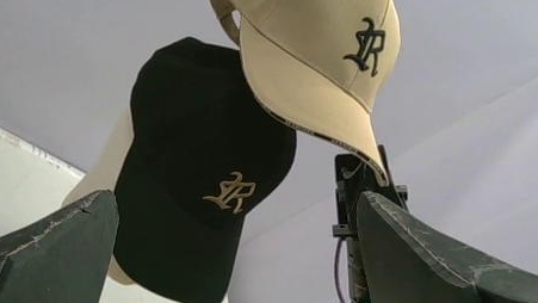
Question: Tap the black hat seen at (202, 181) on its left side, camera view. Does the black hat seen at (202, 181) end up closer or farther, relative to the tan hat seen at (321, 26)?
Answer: closer

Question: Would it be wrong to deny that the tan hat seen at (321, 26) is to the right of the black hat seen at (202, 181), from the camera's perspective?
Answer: yes

